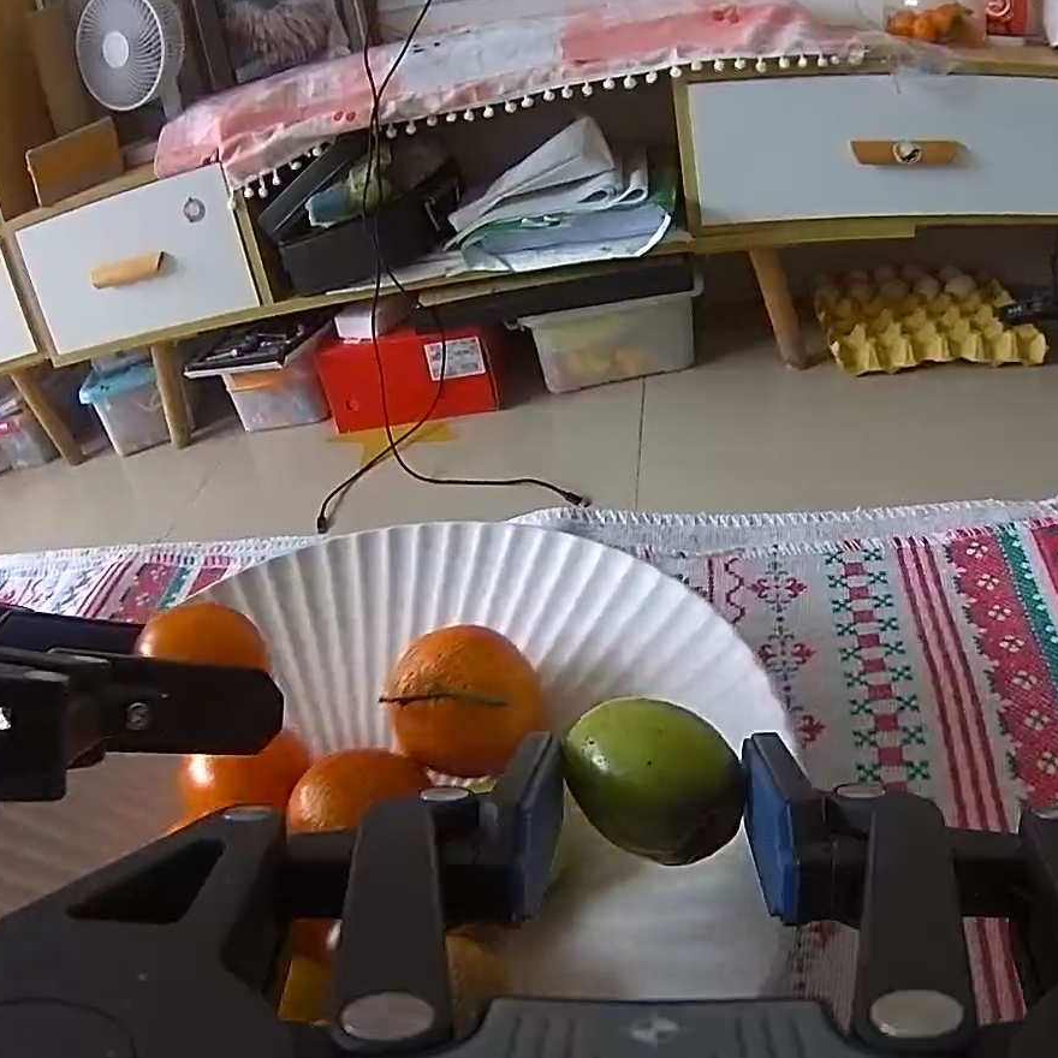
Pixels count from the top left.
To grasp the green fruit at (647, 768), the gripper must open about 24 millimeters.
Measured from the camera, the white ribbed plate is 233 millimeters away.
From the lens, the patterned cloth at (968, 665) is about 240 millimeters away.
